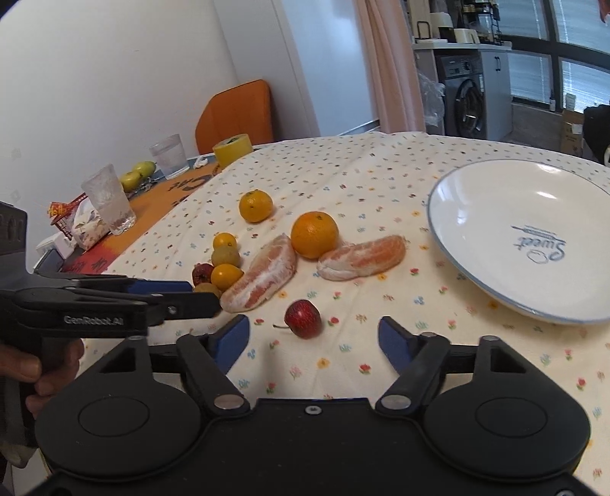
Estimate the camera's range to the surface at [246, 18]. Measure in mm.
848 mm.

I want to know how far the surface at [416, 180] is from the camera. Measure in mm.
319 mm.

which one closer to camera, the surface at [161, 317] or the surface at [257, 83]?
The surface at [161, 317].

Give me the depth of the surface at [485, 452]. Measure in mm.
35 mm.

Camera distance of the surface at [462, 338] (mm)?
154 mm.

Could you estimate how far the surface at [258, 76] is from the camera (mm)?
1046 mm.

